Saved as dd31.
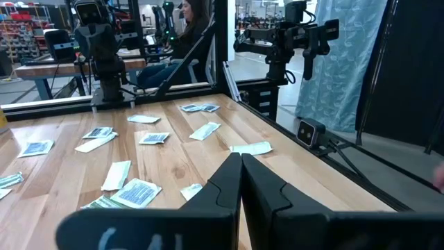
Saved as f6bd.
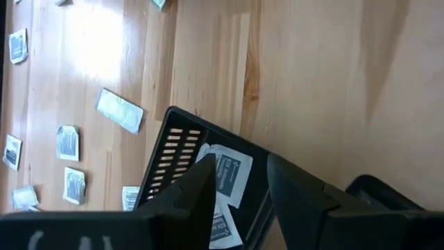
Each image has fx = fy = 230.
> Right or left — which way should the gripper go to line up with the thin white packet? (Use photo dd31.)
left
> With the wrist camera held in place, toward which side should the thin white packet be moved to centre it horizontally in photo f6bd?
right
